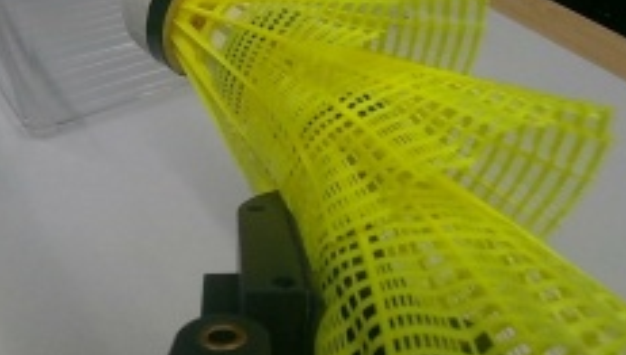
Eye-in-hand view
Say which is more distant from the camera: the spot at pixel (x=491, y=226) or the spot at pixel (x=142, y=237).
=> the spot at pixel (x=142, y=237)
How far away from the viewer does the shuttlecock @ (x=391, y=163) sit, in inches?
=> roughly 3.5 in
Please report the distance between the lens and the spot at pixel (x=307, y=66). In inches, please.
=> roughly 4.0 in
The spot at pixel (x=575, y=74) is how far from the camera, in inches?
=> roughly 14.7 in
what is distance of the spot at pixel (x=142, y=161) to the camera
In inches, please.
=> roughly 10.3 in
depth from camera for the spot at pixel (x=302, y=291)
In inches, please.
=> roughly 3.0 in
